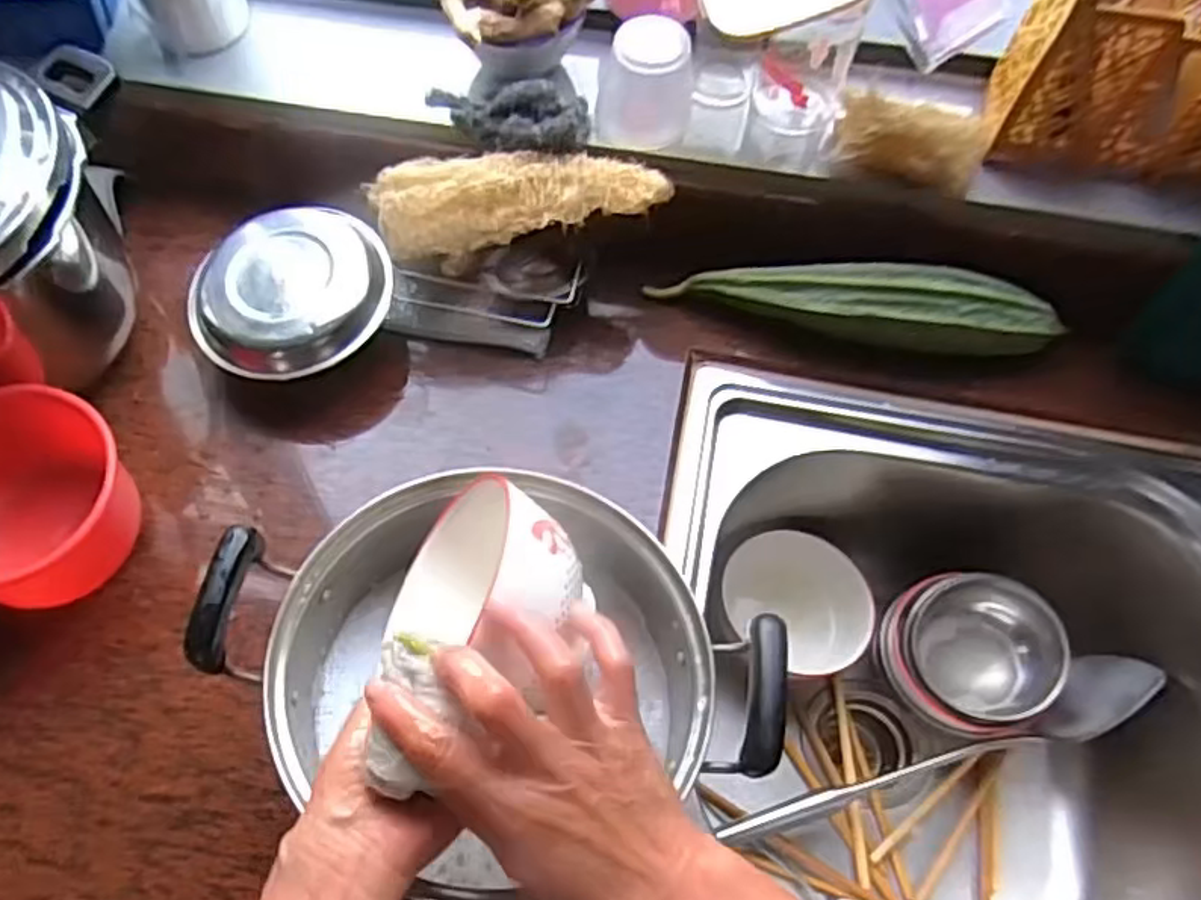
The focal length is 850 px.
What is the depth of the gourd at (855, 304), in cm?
62.1
